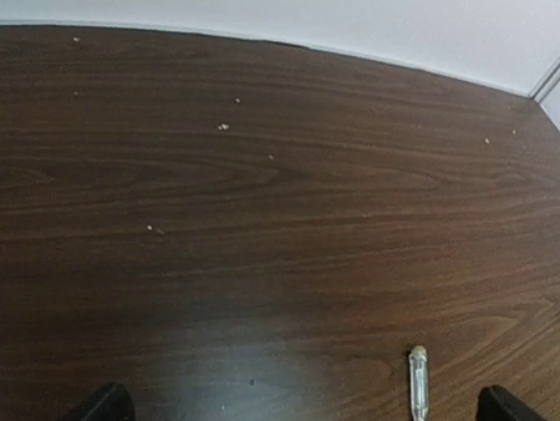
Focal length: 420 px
Which is at a greater distance from the camera, the surface at (x=515, y=196) or the surface at (x=270, y=350)?
surface at (x=515, y=196)

How much distance separates the camera from the surface at (x=261, y=371) in cm? Round it.
28

Straight-line distance, the surface at (x=232, y=336) to the surface at (x=261, y=371) in cm? Round it.
3

From where the camera stands, is the surface at (x=410, y=378) or the surface at (x=407, y=14) closer?
surface at (x=410, y=378)

Please report the distance between the lens and the surface at (x=232, y=336). (in cm) Round it.
29

Checking: how far is the surface at (x=535, y=323) from my camera right now in cm? Round it.
39

